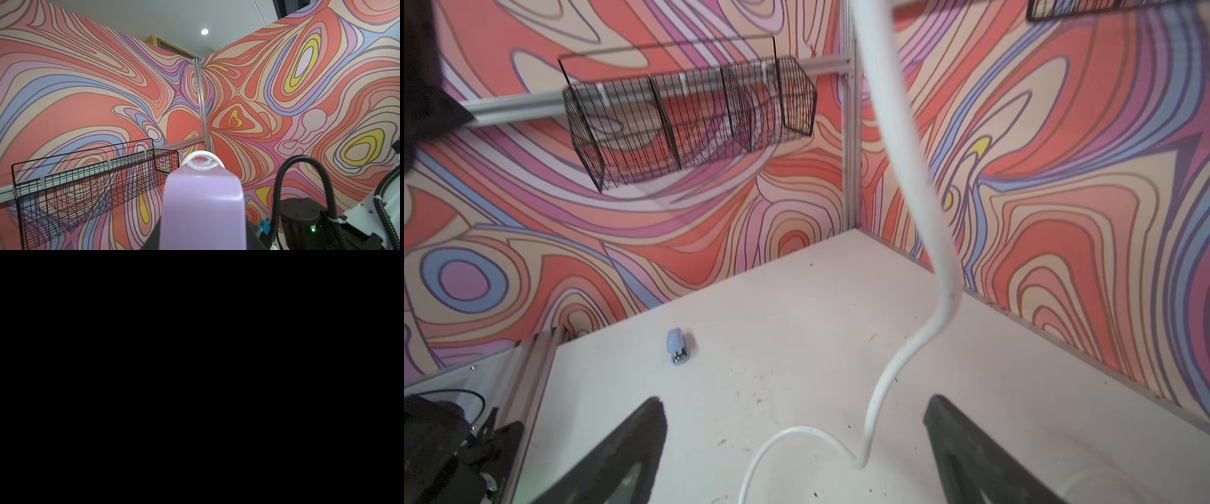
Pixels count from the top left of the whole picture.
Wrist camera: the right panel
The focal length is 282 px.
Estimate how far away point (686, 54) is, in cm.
50.0
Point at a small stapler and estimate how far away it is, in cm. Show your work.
Position in the image: (677, 351)
Edges: (672, 330), (680, 363)
Size in the image = sqrt((680 - 672)^2 + (363 - 330)^2) = 34 px
True size ≈ 5.4 cm
Depth = focal length * true size / size in the image = 282 * 5.4 / 34 = 44.8 cm
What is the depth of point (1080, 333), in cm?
42.2
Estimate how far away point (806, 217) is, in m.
0.752
